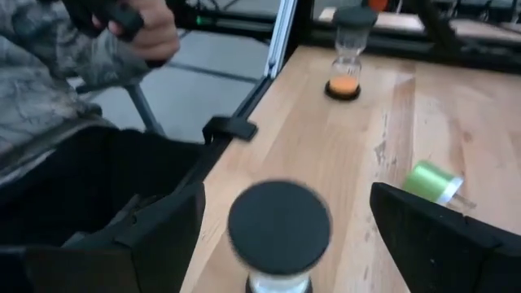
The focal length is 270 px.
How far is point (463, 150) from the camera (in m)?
0.272
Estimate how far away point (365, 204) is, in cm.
23.4
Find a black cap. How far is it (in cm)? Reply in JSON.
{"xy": [356, 17], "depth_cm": 28.6}
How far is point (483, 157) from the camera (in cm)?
26.4
